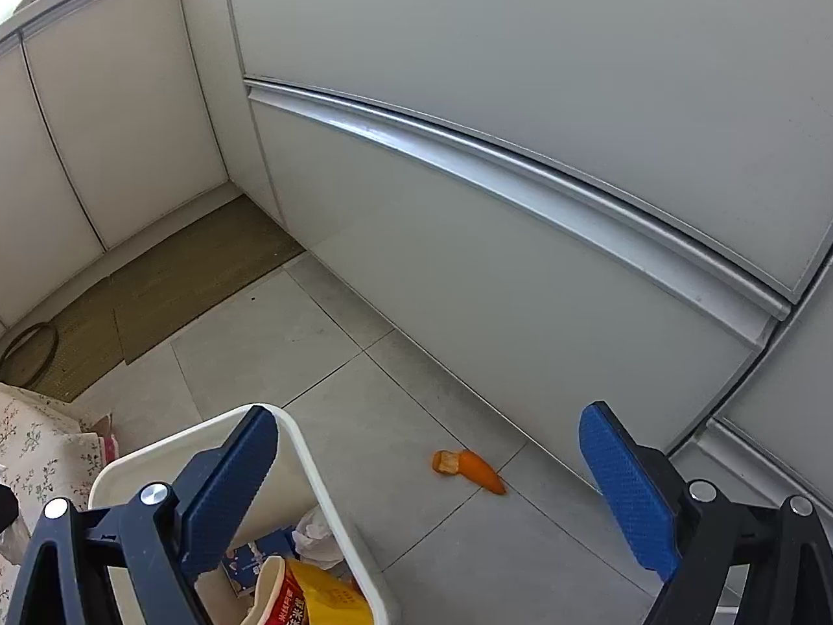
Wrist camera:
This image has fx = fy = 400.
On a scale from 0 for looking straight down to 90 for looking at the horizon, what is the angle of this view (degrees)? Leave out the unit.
42
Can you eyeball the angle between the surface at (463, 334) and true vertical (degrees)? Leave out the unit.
1
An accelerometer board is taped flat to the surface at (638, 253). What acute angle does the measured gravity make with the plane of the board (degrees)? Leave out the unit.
21
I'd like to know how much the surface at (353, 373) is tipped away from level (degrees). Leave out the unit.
0
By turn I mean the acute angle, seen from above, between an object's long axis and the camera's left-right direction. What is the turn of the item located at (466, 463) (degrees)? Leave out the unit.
26
